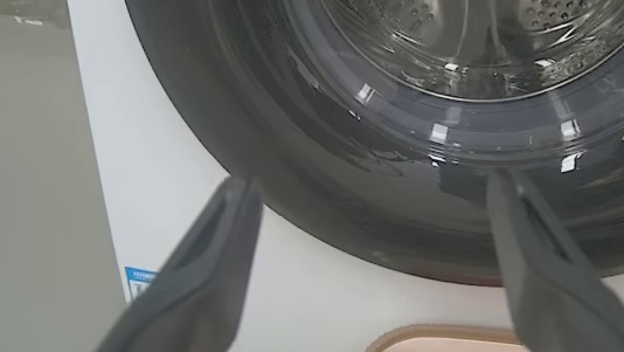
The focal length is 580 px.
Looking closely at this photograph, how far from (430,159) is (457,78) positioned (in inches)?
2.57

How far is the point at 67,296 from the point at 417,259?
456 millimetres

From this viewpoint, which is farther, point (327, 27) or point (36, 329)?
point (36, 329)

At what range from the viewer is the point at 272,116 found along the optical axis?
39.4cm

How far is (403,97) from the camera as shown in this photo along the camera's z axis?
42.0 cm

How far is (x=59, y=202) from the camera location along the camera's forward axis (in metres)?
0.833

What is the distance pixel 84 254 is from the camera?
757 millimetres

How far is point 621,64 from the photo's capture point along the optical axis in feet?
1.232

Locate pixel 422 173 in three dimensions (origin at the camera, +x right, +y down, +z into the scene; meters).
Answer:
(0.080, -0.001, 0.411)

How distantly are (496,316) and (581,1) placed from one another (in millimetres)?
285

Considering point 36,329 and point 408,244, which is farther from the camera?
point 36,329

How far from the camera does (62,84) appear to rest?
1061 mm

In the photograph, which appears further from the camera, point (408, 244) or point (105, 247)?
point (105, 247)

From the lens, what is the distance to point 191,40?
368mm

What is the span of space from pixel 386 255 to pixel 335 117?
0.374 ft

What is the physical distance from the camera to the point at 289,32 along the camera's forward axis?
0.382m

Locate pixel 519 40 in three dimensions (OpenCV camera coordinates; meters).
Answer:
(0.150, -0.096, 0.392)

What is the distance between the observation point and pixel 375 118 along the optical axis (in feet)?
1.361

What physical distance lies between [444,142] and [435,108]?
26 mm

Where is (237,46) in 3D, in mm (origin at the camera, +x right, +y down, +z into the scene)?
(-48, -84, 371)

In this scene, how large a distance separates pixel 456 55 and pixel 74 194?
623 millimetres
